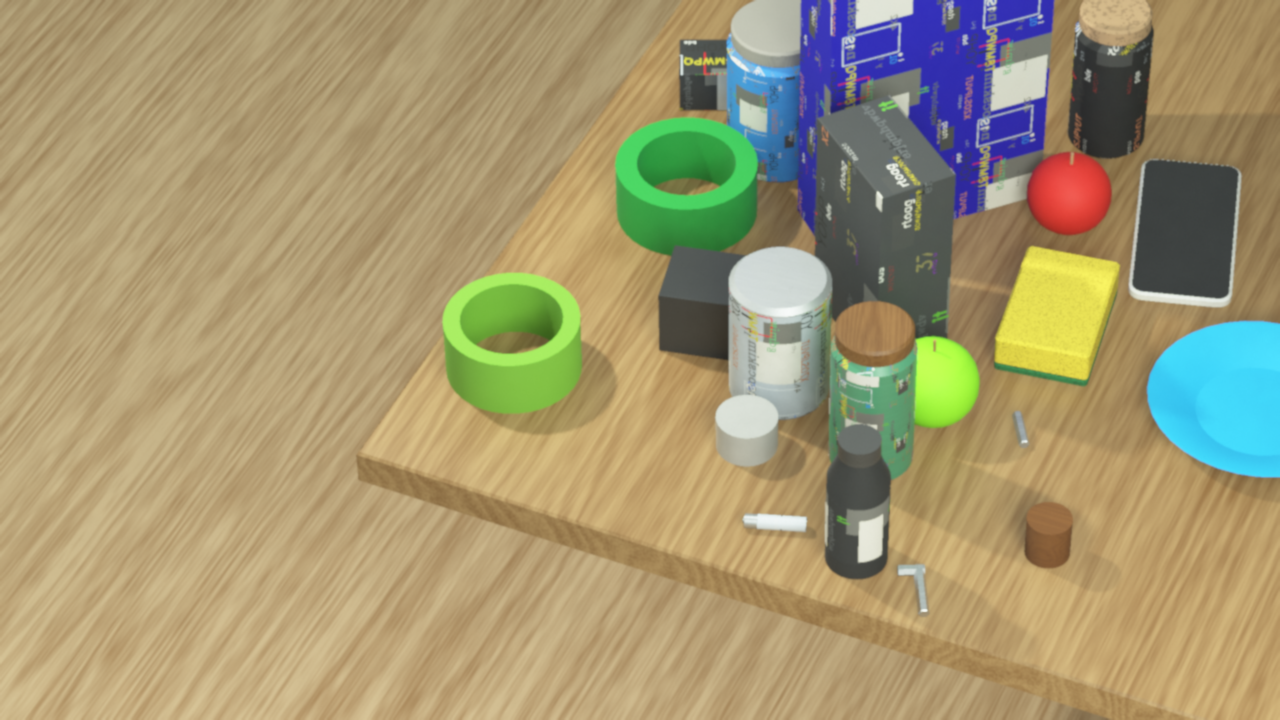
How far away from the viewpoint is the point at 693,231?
2.96 meters

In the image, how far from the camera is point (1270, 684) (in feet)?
8.68

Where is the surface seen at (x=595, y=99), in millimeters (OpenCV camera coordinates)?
(-50, -292, 4376)

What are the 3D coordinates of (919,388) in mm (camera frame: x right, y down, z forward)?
(200, 20, 2793)

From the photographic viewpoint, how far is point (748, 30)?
9.733 ft

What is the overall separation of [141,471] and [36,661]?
270 mm

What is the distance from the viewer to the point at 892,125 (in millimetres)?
2814

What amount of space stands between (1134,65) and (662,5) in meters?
1.57

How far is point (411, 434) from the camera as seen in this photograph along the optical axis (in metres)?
2.84

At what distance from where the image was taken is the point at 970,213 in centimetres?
300.3

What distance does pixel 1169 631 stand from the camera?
2683 mm

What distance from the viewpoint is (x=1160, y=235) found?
2.97 metres

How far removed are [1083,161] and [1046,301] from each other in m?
0.14

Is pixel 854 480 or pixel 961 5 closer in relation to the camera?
pixel 854 480

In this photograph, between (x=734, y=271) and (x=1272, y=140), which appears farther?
(x=1272, y=140)

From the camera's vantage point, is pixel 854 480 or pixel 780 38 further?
pixel 780 38

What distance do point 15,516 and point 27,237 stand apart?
1.396 feet

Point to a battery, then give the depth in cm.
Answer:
(775, 522), 275.3 cm
